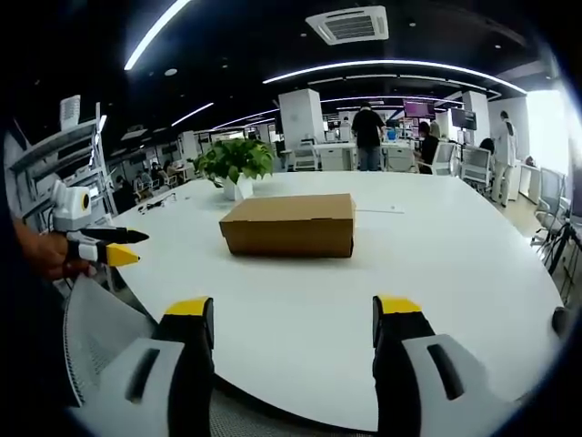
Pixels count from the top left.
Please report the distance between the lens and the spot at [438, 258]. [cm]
31.3 centimetres

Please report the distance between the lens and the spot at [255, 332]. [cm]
24.5 centimetres

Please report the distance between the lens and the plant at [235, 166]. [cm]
77.8 centimetres

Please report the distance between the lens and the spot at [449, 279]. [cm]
25.2 centimetres

